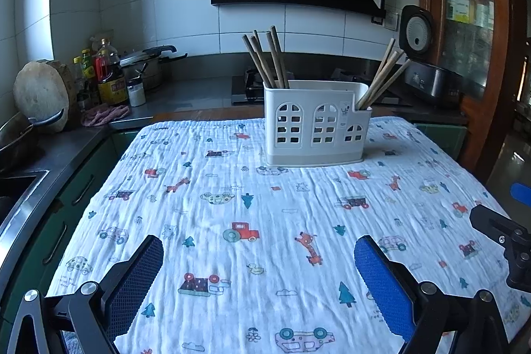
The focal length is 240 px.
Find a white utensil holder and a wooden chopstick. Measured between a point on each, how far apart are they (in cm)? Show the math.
White utensil holder: pixel (313, 122), depth ≈ 38.1 cm
Wooden chopstick: pixel (251, 50), depth ≈ 31.1 cm
Difference in the image plane ≈ 13.6 cm
Depth difference = 38.1 − 31.1 = 7.0 cm
Distance = √(difference in the image plane² + depth difference²) = √(13.6² + 7.0²) = 15.3 cm
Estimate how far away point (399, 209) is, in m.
0.323
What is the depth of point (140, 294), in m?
0.081
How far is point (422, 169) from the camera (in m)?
0.415
